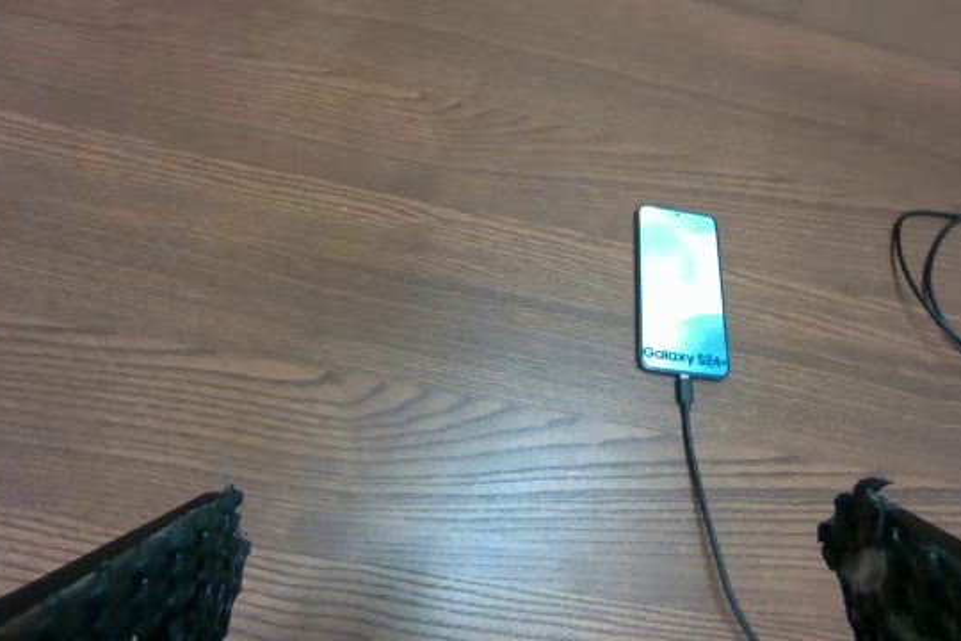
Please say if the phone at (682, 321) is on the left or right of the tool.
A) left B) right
B
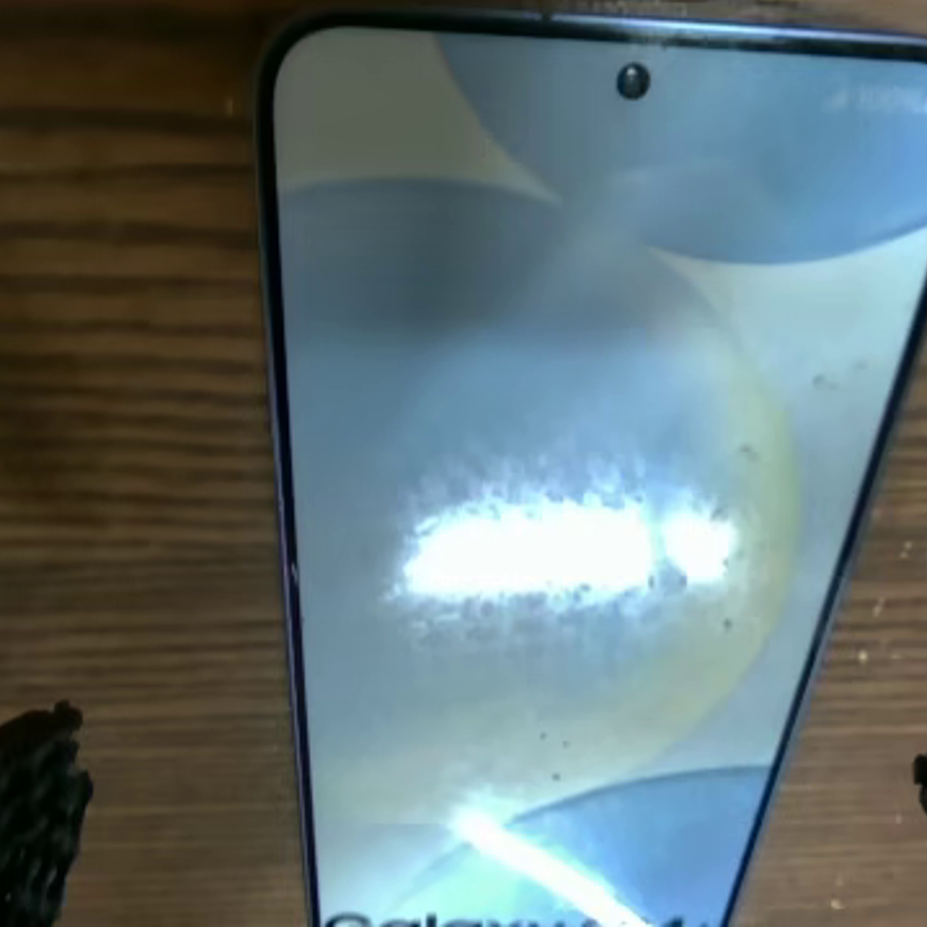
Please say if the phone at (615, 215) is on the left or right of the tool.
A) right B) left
A
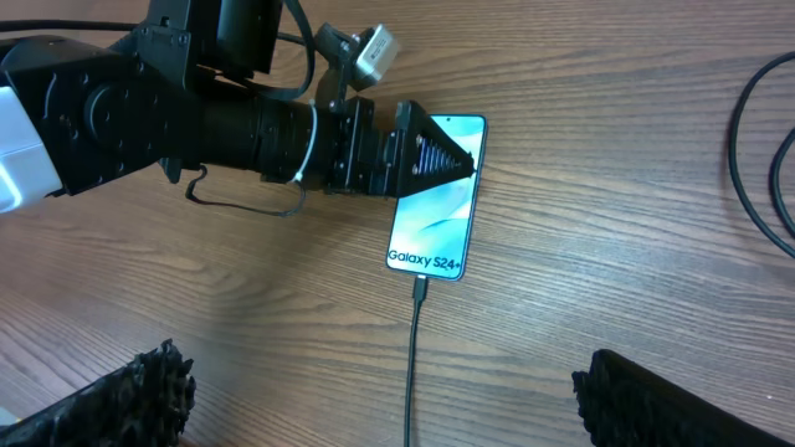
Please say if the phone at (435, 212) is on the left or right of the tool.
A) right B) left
A
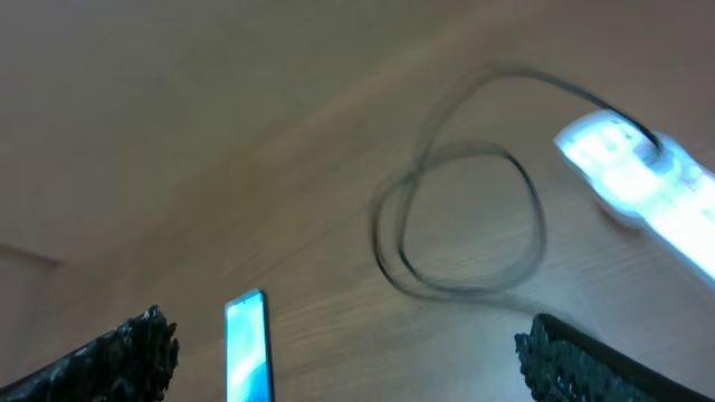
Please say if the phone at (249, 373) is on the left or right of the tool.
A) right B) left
B
